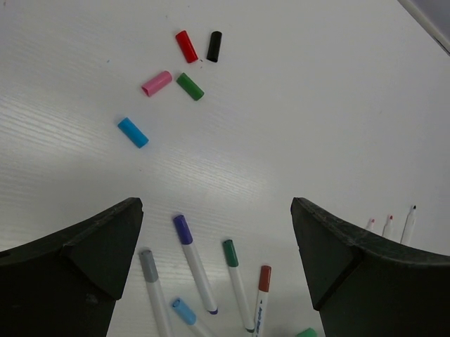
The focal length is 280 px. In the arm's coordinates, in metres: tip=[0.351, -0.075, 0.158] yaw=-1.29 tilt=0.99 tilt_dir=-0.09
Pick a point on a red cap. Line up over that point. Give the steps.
Red cap: pixel (266, 269)
Where the gripper would land: (152, 189)
Error right in the image: about 0.141 m
Error up in the image: about -0.106 m
Image right, in the arm's axes = (cos(yaw), sin(yaw)) = (cos(-1.29), sin(-1.29)) = (0.277, -0.961)
Image up, in the arm's axes = (-sin(yaw), cos(yaw)) = (0.961, 0.277)
Move = error right * image right + error up * image up = 0.141 * (0.277, -0.961) + (-0.106) * (0.961, 0.277) = (-0.063, -0.165) m
Target = tip + move = (0.351, -0.075) + (-0.063, -0.165) = (0.288, -0.240) m
Length of the move = sqrt((-0.063)^2 + (-0.165)^2) = 0.177 m
Already lined up (within 0.02 m)? 0.177 >= 0.02, so no
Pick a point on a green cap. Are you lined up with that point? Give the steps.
Green cap: pixel (228, 247)
Where the gripper would land: (152, 189)
Error right in the image: about 0.086 m
Error up in the image: about -0.070 m
Image right, in the arm's axes = (cos(yaw), sin(yaw)) = (cos(-1.29), sin(-1.29)) = (0.277, -0.961)
Image up, in the arm's axes = (-sin(yaw), cos(yaw)) = (0.961, 0.277)
Move = error right * image right + error up * image up = 0.086 * (0.277, -0.961) + (-0.070) * (0.961, 0.277) = (-0.043, -0.102) m
Target = tip + move = (0.351, -0.075) + (-0.043, -0.102) = (0.308, -0.177) m
Length of the move = sqrt((-0.043)^2 + (-0.102)^2) = 0.111 m
Lined up (within 0.02 m)? 0.111 >= 0.02, so no
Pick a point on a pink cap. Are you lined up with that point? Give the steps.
Pink cap: pixel (159, 81)
Where the gripper would land: (152, 189)
Error right in the image: about 0.005 m
Error up in the image: about 0.107 m
Image right, in the arm's axes = (cos(yaw), sin(yaw)) = (cos(-1.29), sin(-1.29)) = (0.277, -0.961)
Image up, in the arm's axes = (-sin(yaw), cos(yaw)) = (0.961, 0.277)
Move = error right * image right + error up * image up = 0.005 * (0.277, -0.961) + 0.107 * (0.961, 0.277) = (0.104, 0.025) m
Target = tip + move = (0.351, -0.075) + (0.104, 0.025) = (0.455, -0.050) m
Length of the move = sqrt(0.104^2 + 0.025^2) = 0.107 m
Lined up (within 0.02 m)? 0.107 >= 0.02, so no
